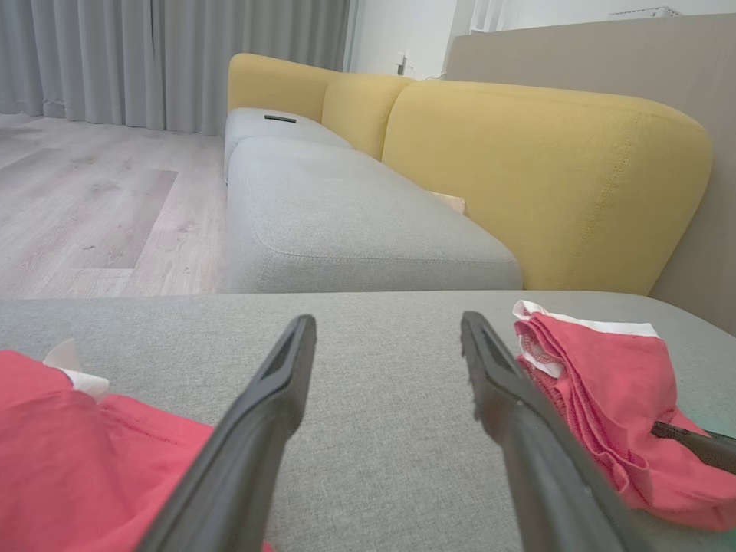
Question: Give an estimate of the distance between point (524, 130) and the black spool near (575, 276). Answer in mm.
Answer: Can't see any black spool

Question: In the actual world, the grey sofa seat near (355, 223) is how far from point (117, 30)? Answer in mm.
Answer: 3308

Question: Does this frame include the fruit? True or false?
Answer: False

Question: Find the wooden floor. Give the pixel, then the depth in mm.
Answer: (34, 207), 1390 millimeters

